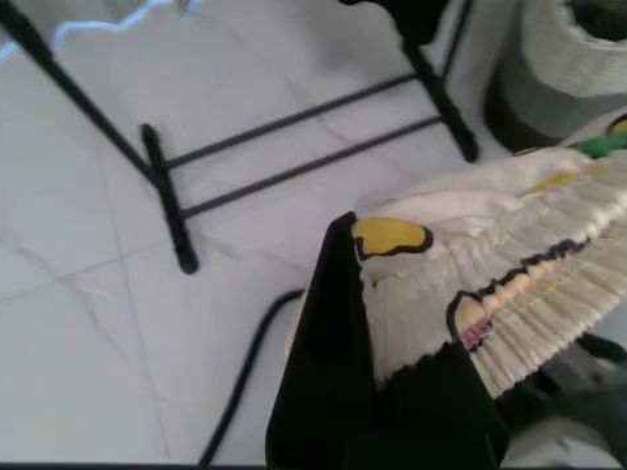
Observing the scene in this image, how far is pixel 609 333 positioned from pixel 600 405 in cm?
58.8

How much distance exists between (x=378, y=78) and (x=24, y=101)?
92.6cm

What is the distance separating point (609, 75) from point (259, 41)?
83.6 cm

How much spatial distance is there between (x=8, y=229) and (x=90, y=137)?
0.288m

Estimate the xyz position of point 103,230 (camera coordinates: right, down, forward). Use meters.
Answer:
(-0.486, -0.010, 0.992)

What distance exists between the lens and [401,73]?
1097mm

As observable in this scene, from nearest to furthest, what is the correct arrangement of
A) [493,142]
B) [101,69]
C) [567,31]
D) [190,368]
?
[567,31] < [190,368] < [493,142] < [101,69]

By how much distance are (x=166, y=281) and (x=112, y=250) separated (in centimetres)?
15.2

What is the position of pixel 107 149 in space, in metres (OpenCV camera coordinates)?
(-0.510, -0.213, 1.062)

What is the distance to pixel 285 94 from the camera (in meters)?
1.092

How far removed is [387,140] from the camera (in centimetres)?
103.4

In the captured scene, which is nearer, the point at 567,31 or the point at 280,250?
the point at 567,31

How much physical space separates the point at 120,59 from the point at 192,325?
757 millimetres

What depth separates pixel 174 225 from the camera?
952 mm

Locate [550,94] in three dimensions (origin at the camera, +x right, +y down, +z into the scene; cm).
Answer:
(40.8, -24.2, 71.7)

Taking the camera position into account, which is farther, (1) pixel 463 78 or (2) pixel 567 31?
(1) pixel 463 78

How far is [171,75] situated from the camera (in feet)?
3.699

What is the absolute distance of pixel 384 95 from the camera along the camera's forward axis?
107.7cm

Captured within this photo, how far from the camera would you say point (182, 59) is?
3.744 feet

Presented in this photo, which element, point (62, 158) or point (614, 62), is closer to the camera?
point (614, 62)

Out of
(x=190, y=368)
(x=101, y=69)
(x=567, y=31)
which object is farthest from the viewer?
(x=101, y=69)

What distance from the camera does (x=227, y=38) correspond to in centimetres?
115.6

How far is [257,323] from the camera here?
90.4cm
